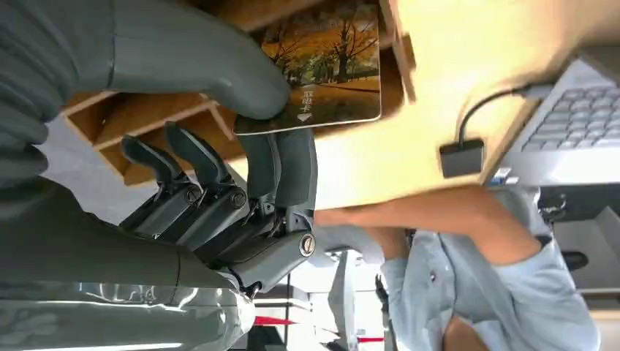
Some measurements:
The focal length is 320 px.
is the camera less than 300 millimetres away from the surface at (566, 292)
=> no
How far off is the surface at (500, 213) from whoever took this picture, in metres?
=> 0.456
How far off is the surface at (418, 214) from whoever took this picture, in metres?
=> 0.489
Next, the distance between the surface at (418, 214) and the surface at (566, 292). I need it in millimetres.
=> 225
